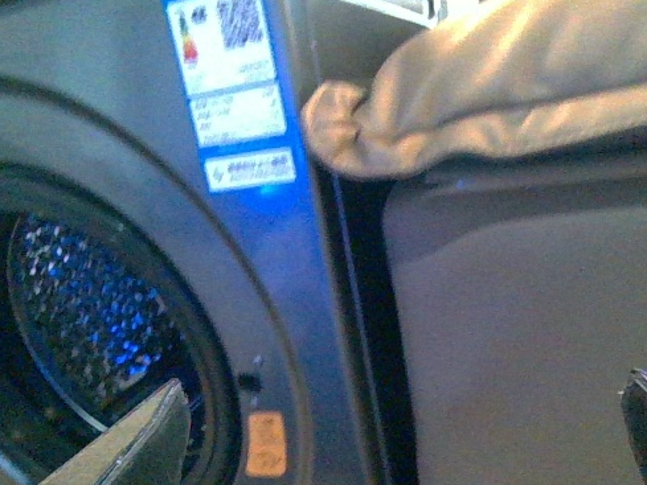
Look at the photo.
20 centimetres — is the spot at pixel (266, 4) closer than that to the camera?
Answer: Nope
How far off is the spot at pixel (162, 184) from whoever took this picture?
Answer: 35.9 centimetres
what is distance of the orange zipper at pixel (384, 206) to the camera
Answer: Not in the image
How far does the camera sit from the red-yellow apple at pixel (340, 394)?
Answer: Red-yellow apple not visible
